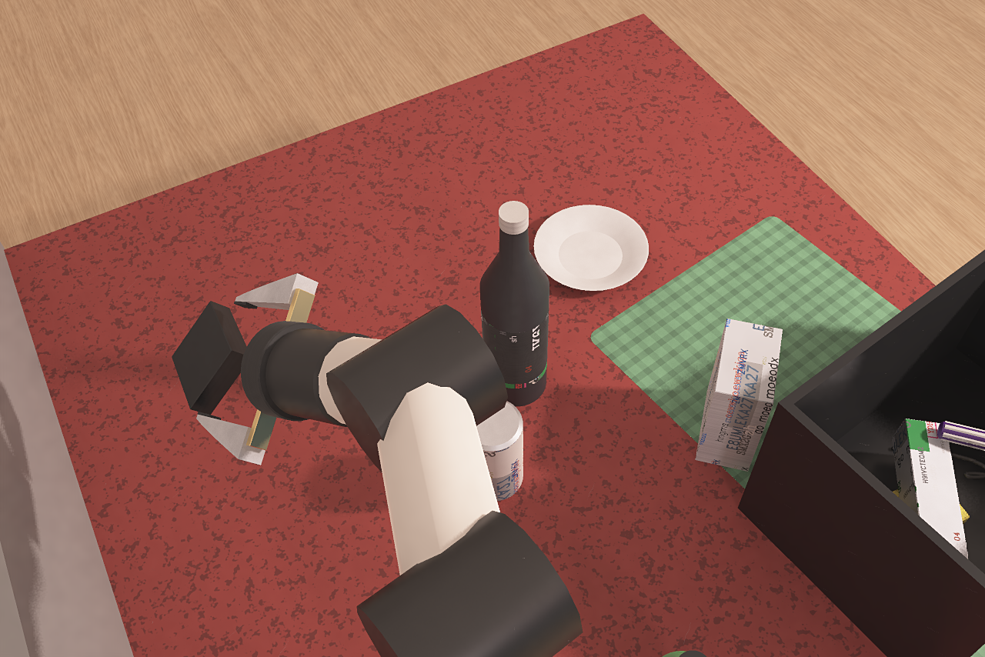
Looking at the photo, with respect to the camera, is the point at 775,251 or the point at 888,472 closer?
the point at 888,472

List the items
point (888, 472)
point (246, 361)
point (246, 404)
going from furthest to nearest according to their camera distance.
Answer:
point (246, 404)
point (888, 472)
point (246, 361)

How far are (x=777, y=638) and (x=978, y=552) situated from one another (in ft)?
0.815

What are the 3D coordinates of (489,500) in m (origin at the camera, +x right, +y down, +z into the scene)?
(-0.002, 0.100, 0.566)

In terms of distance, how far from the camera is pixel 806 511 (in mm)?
982

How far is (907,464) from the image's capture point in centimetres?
105.4

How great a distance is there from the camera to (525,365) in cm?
112.1

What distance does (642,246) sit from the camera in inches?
51.72

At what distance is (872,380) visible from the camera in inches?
41.59

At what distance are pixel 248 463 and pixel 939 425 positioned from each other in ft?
2.553

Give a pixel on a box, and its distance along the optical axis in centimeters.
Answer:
(739,394), 101.7 centimeters

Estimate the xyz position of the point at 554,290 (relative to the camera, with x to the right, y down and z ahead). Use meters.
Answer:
(0.082, -0.050, 1.295)

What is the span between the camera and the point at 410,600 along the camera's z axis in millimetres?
499

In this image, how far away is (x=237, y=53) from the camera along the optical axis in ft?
8.780

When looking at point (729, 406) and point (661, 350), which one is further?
point (661, 350)

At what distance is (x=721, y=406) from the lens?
1038 mm

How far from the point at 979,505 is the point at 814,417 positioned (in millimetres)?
252

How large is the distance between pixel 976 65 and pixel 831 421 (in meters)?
1.920
